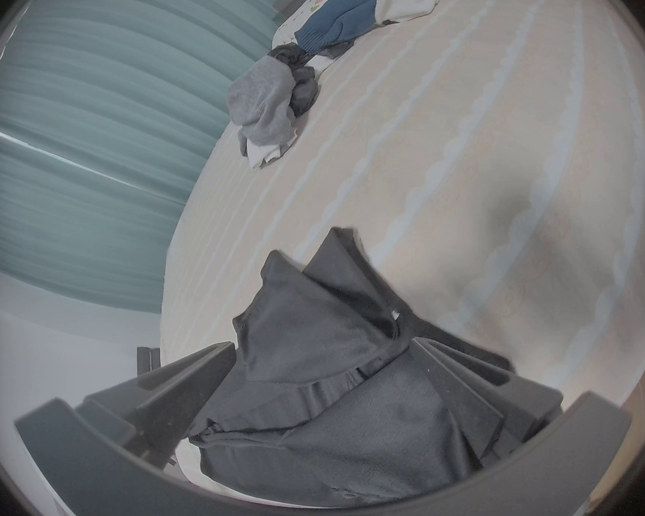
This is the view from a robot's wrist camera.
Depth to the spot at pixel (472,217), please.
Depth: 0.113 m.
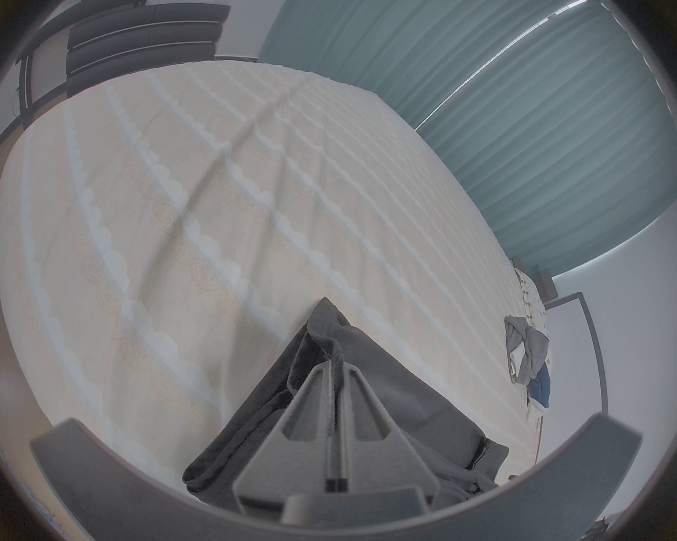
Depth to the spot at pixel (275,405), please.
Depth: 0.111 m.
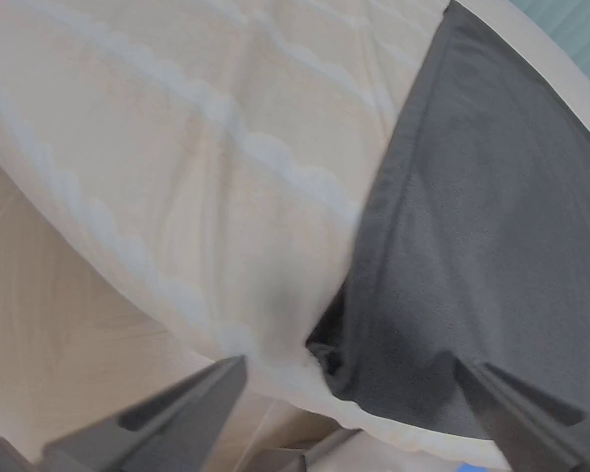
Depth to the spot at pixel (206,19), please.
Depth: 0.139 m.
